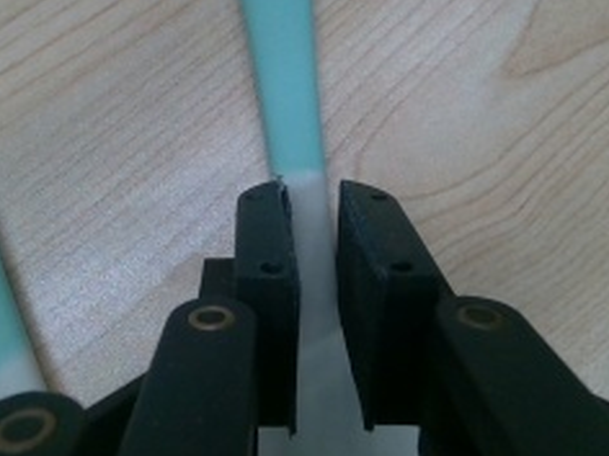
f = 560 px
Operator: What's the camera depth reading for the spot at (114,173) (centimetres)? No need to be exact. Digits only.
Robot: 11
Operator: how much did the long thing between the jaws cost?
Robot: Can't tell from the photo.
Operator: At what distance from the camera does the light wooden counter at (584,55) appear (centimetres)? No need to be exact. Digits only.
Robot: 13
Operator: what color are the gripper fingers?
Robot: The gripper fingers are black.
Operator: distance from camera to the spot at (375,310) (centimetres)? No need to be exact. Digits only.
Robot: 8
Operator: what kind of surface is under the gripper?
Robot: It's a light surface with a wood grain pattern.
